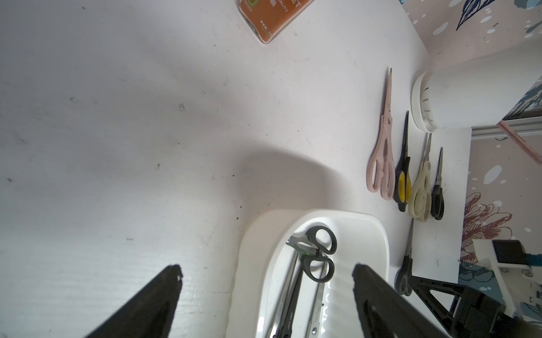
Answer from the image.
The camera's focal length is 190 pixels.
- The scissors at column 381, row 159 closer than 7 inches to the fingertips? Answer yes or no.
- no
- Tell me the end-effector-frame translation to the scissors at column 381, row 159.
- right by 7.3 inches, down by 1.7 inches, forward by 8.5 inches
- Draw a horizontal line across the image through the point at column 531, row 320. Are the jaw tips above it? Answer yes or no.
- yes
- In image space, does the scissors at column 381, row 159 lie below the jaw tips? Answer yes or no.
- no
